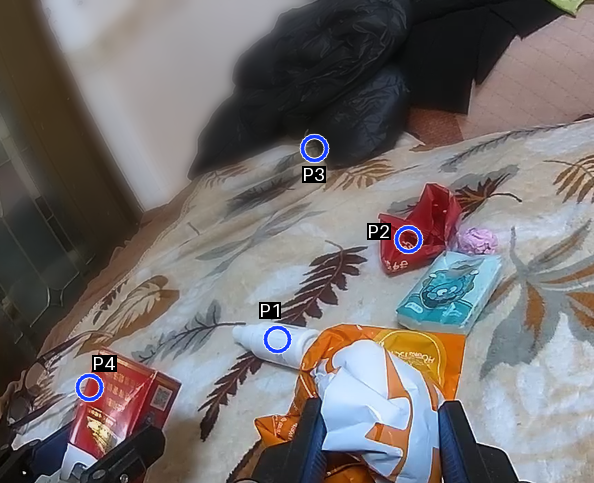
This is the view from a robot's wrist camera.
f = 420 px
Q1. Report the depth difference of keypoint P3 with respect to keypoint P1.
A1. Keypoint P3 sits 17 in further back.

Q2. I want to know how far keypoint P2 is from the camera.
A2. It's about 14 in away.

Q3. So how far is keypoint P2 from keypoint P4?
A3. Just about 11 in.

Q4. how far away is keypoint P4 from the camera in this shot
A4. Approximately 9 in.

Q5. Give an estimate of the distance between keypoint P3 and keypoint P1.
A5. roughly 19 in

